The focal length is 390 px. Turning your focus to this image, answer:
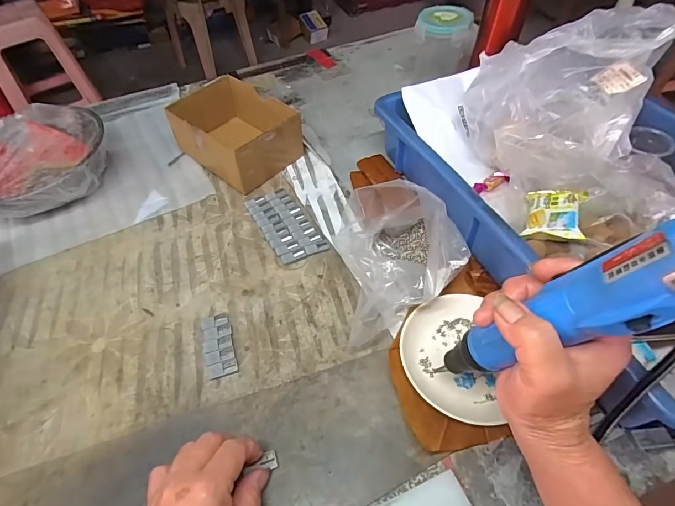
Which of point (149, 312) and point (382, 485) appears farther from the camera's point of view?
point (149, 312)

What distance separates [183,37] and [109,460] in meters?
2.379

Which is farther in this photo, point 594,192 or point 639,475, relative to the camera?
point 594,192

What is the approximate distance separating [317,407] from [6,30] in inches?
78.72

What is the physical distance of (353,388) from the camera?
35.9cm

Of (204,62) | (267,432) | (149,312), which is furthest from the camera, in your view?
(204,62)

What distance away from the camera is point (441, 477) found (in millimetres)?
305

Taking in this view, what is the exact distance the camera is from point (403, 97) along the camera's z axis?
505 mm

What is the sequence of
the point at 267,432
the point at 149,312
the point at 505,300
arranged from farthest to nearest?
the point at 149,312
the point at 267,432
the point at 505,300

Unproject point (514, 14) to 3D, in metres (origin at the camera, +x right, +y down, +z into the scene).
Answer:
(0.255, -0.347, 0.583)

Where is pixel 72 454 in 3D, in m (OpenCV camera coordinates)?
(-0.240, 0.183, 0.332)

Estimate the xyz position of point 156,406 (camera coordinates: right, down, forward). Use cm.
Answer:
(-17.3, 14.5, 35.5)

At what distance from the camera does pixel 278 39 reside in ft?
8.067

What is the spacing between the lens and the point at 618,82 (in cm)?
44.9

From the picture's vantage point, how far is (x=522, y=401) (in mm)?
235

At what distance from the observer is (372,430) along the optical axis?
0.336m

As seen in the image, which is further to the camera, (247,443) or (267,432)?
(267,432)

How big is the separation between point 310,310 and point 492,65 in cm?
34.5

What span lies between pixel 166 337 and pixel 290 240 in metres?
0.177

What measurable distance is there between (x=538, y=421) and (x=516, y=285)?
8.2cm

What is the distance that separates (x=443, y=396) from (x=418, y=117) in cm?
34.1

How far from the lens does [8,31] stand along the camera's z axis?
146.3 centimetres

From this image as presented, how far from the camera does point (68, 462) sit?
0.329 meters
